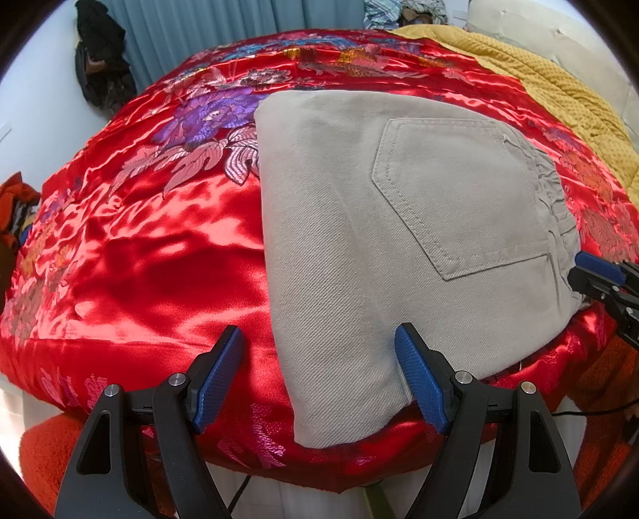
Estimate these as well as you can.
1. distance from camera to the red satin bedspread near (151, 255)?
0.154 m.
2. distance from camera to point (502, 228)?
0.124 m.
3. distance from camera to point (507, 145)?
0.143 m.
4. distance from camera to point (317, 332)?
0.102 m.
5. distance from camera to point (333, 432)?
0.085 m.
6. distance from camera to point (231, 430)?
0.094 m.
